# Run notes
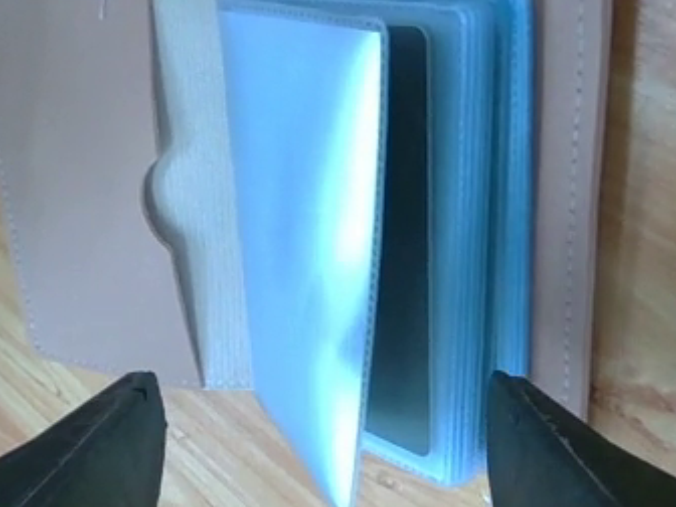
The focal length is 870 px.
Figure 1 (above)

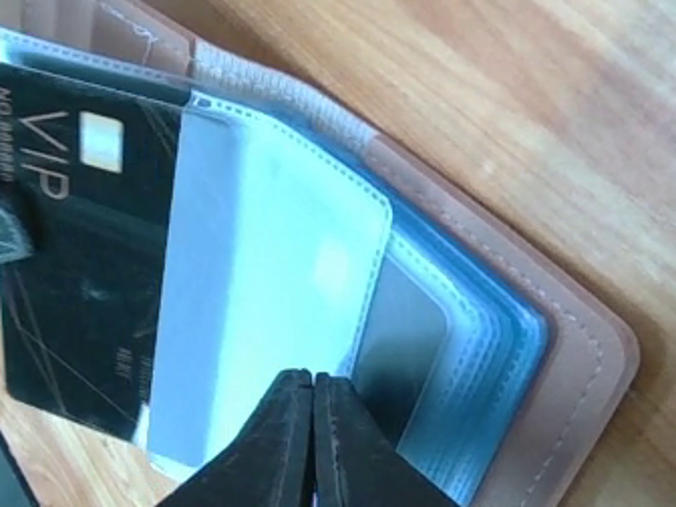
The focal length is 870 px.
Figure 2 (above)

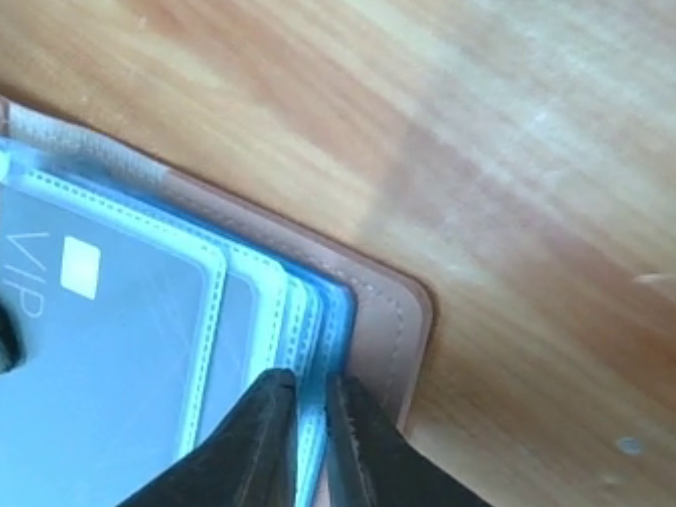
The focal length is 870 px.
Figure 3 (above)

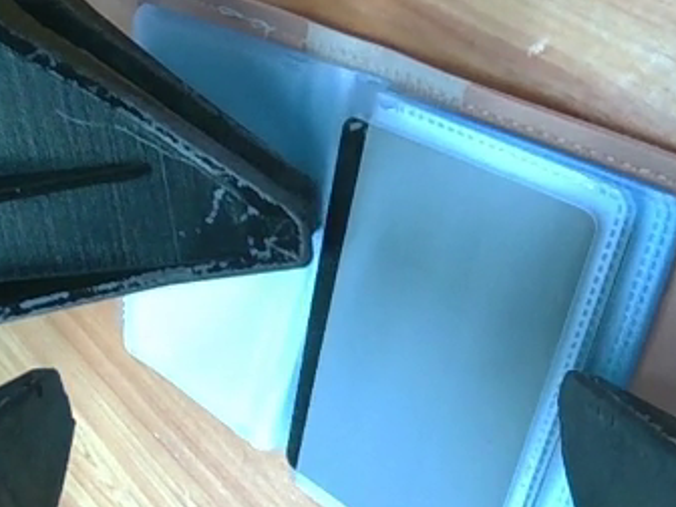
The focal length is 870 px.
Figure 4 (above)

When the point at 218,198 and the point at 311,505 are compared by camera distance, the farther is the point at 311,505.
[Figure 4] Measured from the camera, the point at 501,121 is 15.8 cm away.
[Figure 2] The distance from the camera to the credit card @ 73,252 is 18.4 cm.
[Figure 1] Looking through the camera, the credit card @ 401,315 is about 16.4 cm away.
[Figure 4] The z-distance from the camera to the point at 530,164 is 14.9 cm.
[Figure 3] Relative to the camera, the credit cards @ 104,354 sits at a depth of 16.8 cm.
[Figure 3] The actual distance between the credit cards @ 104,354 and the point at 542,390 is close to 8.6 cm.
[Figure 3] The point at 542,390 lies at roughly 13.1 cm from the camera.
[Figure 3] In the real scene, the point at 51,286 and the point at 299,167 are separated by 5.9 cm, point to point.
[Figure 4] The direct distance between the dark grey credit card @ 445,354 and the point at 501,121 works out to 4.6 cm.
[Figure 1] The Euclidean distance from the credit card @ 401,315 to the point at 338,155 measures 3.4 cm.
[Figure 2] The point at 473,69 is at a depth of 13.1 cm.
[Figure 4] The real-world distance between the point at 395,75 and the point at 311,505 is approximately 11.3 cm.
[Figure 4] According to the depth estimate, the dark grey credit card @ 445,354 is 16.9 cm from the camera.
